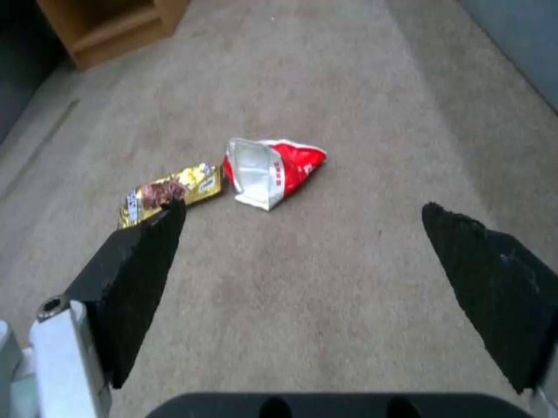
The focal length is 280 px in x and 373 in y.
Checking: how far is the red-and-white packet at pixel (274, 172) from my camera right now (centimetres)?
Depth: 41.5cm.
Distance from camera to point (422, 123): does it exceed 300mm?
yes
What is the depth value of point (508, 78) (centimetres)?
Around 43.4cm.
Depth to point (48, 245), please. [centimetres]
Somewhere near 54.3cm.
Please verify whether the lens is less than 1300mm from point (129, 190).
yes
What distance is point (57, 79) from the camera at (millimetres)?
About 1137mm.
